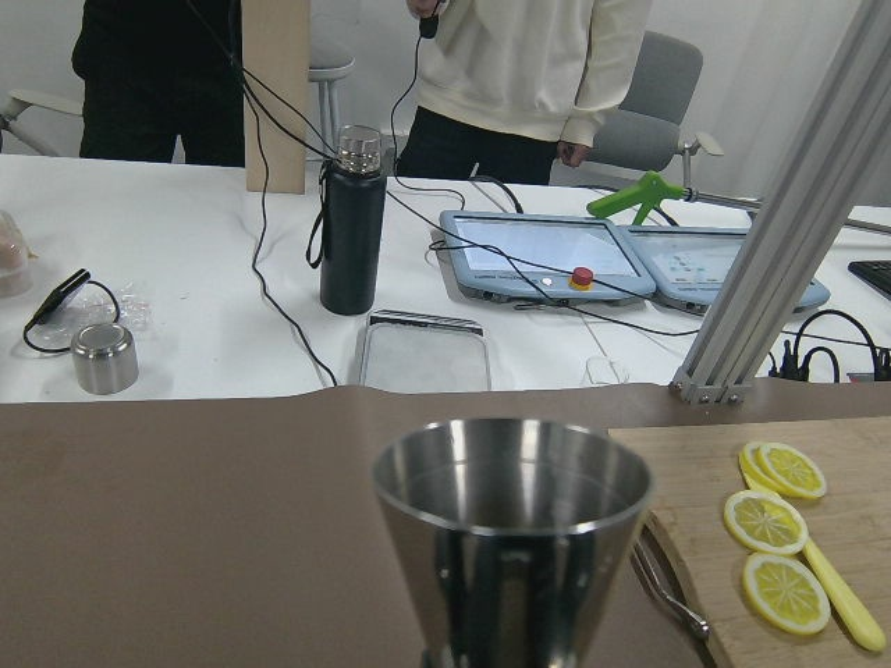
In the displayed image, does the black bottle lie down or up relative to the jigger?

up

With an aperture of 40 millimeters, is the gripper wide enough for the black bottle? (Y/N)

N

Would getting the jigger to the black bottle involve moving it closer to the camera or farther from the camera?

farther

